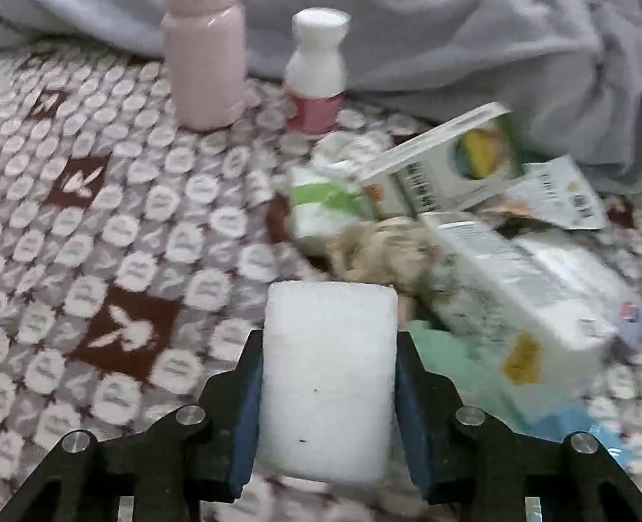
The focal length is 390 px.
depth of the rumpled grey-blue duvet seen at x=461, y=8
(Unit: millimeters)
248mm.
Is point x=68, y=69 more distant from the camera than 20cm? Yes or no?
Yes.
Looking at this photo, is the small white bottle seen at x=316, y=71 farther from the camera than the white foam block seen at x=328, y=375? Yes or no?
Yes.
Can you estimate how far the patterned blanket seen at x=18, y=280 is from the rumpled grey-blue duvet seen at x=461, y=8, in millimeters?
382mm.
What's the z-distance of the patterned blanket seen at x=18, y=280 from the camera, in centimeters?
20cm.
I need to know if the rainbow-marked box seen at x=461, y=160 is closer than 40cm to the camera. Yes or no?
Yes.
